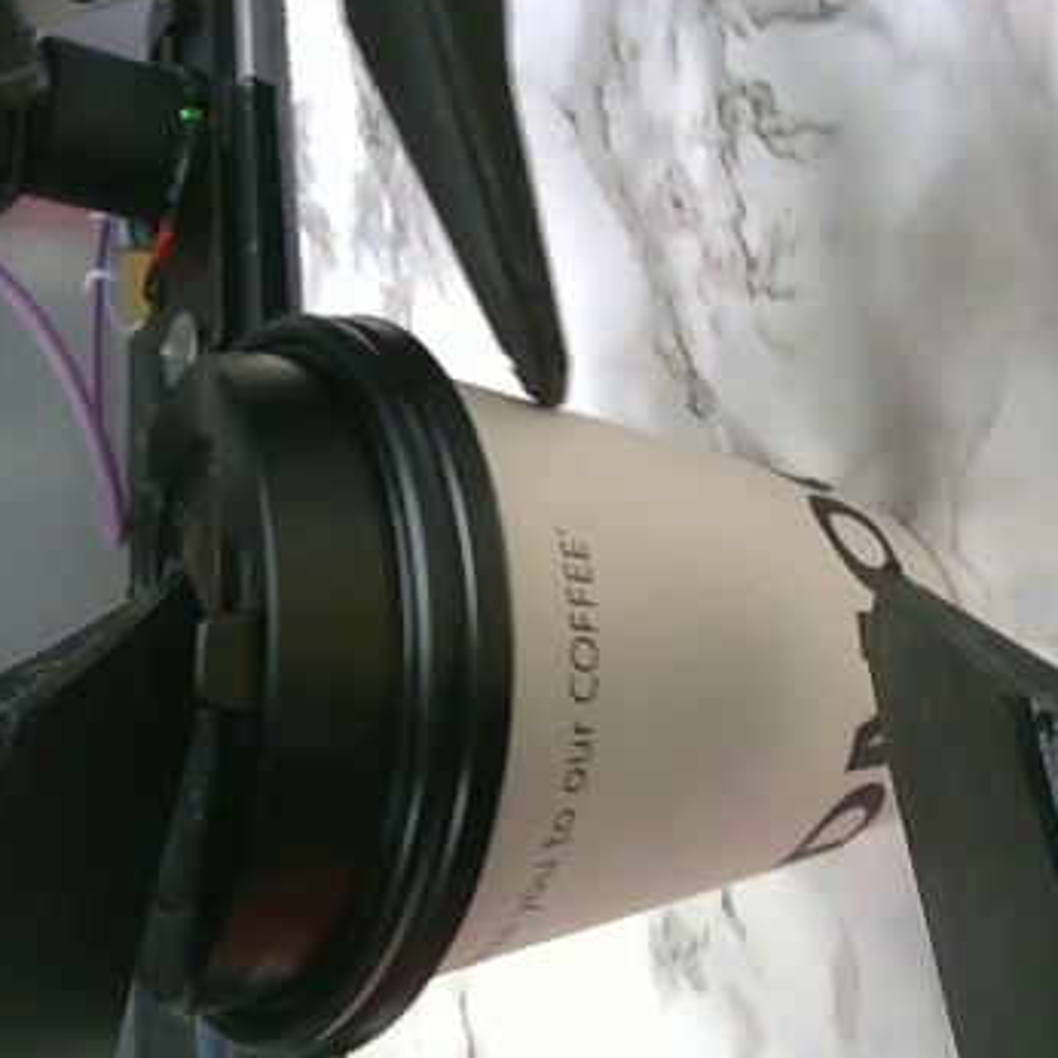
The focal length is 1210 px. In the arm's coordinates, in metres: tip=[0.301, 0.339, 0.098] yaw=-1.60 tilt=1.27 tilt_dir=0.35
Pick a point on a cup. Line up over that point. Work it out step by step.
Cup: at (536, 689)
Spot straight below the gripper: (534, 617)
Gap right in the picture: about 0.011 m
Gap up in the picture: about -0.010 m
Picture right, in the arm's axes = (cos(yaw), sin(yaw)) = (cos(-1.60), sin(-1.60)) = (-0.029, -1.000)
Picture up, in the arm's axes = (-sin(yaw), cos(yaw)) = (1.000, -0.029)
Move = gap right * picture right + gap up * picture up = 0.011 * (-0.029, -1.000) + (-0.010) * (1.000, -0.029) = (-0.010, -0.011) m
Goal = tip + move = (0.301, 0.339) + (-0.010, -0.011) = (0.291, 0.328) m
Length of the move = sqrt((-0.010)^2 + (-0.011)^2) = 0.015 m
Lined up before the move (within 0.02 m)? 0.015 < 0.02, so yes
